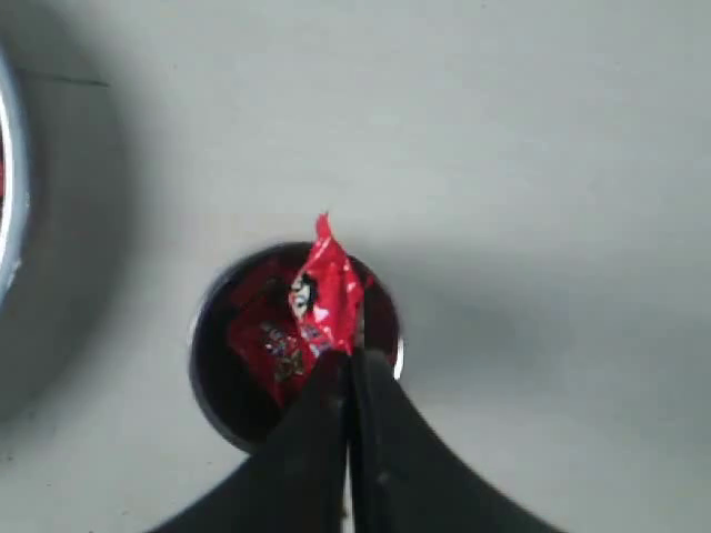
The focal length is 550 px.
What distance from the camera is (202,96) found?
242 millimetres

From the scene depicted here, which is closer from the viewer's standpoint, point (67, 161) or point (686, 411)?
point (67, 161)

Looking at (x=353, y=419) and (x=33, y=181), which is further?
(x=33, y=181)

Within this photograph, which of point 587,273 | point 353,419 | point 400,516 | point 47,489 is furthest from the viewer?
point 587,273

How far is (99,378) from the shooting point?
23.2cm

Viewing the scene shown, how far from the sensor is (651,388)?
272mm

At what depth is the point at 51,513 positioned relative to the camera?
22.8 centimetres

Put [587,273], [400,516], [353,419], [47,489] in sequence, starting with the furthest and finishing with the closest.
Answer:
[587,273]
[47,489]
[353,419]
[400,516]

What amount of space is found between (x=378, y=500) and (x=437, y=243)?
197mm

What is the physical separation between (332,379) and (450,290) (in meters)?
0.16

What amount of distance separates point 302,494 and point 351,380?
0.04 m

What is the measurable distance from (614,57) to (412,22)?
0.10 metres

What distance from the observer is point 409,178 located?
0.26 metres

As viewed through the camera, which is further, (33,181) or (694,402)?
(694,402)

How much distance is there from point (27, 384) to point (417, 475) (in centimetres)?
21.4

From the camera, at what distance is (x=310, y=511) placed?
6.2 cm

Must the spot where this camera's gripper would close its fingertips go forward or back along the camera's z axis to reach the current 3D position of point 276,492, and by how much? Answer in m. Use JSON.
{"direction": "back", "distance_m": 0.054}

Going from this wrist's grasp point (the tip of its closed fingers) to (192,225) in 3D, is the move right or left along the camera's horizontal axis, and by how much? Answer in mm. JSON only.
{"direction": "left", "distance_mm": 70}

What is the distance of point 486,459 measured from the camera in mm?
257

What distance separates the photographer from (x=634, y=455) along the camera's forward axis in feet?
0.89

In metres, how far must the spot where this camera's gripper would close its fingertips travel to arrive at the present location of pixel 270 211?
0.14

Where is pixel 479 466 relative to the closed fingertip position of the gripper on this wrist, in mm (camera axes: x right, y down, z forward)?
(59, 72, 137)

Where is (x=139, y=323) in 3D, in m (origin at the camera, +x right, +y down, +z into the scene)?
(-0.092, 0.034, 0.235)

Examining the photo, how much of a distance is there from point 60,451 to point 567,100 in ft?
0.91

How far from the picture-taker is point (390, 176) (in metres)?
0.25

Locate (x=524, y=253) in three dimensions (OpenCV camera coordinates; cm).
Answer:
(8.2, 0.5, 26.3)

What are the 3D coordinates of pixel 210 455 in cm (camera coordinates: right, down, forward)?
(-6.2, 9.2, 23.8)
